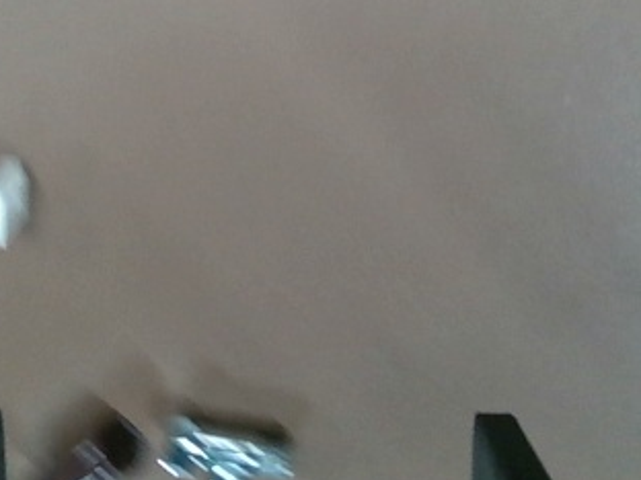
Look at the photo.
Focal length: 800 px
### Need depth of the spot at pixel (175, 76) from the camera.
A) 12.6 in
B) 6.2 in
A)

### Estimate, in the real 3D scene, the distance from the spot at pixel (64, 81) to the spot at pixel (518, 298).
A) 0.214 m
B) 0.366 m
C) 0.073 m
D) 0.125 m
A)

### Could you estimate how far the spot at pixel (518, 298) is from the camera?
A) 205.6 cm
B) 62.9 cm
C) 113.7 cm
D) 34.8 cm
D)

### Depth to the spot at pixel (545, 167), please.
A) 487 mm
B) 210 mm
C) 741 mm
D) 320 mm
D)

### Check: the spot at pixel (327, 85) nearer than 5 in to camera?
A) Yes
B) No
B)

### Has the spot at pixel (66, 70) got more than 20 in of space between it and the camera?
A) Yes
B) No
B)

